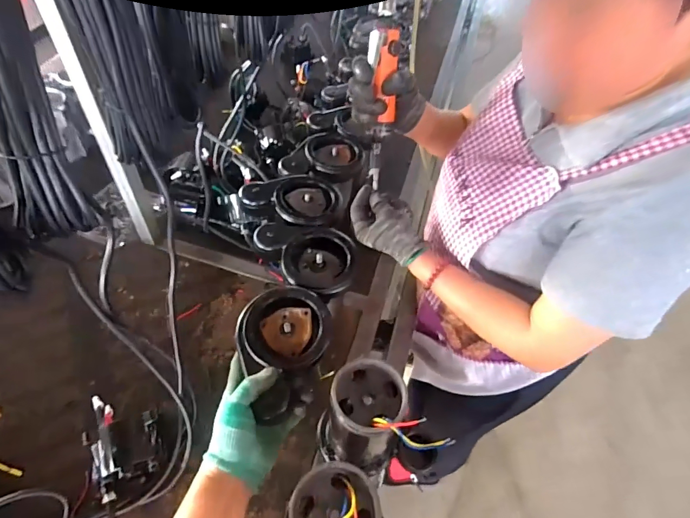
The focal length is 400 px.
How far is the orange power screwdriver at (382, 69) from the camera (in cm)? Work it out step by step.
Opposite edges: (384, 27), (377, 188)
Physical size across the view ≈ 22.8 cm
Size in the image = √((384 - 377)² + (188 - 27)²) = 161 px
Distance from the camera = focal length · physical size / size in the image = 400 · 22.8 / 161 = 56.6 cm
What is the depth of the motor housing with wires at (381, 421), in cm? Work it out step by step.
Opposite edges: (358, 358), (434, 452)
Physical size across the view ≈ 16.4 cm
Size in the image = √((434 - 358)² + (452 - 358)²) = 121 px
Distance from the camera = focal length · physical size / size in the image = 400 · 16.4 / 121 = 54.2 cm
